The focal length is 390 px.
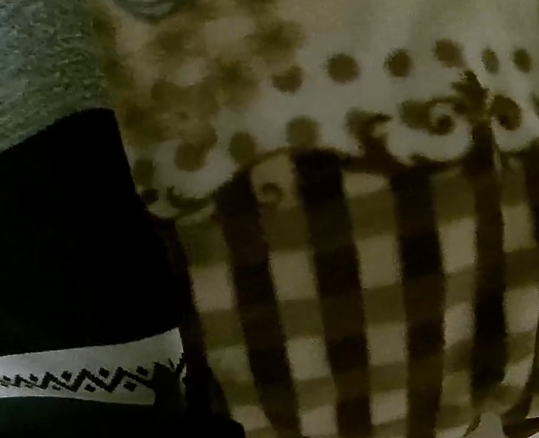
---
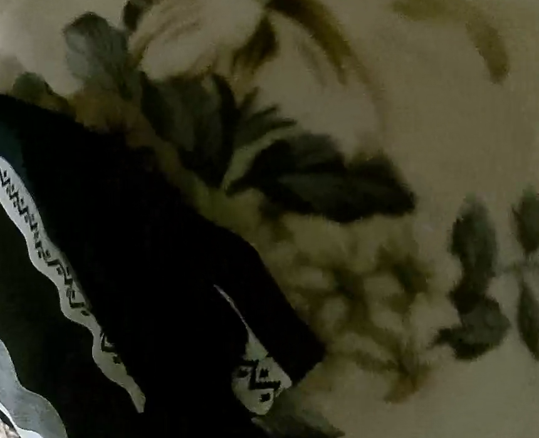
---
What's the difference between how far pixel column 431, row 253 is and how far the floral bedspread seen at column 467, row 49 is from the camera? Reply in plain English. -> 0.020 metres farther.
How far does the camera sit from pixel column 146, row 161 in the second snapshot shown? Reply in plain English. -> About 0.144 metres.
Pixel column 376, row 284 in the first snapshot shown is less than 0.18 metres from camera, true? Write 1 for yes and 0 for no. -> 1
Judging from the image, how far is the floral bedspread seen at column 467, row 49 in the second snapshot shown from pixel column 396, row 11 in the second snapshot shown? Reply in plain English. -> I'd say 0.022 metres.
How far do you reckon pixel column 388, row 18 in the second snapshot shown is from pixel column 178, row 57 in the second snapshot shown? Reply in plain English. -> Looks like 0.072 metres.
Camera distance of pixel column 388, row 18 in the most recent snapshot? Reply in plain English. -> Close to 0.096 metres.
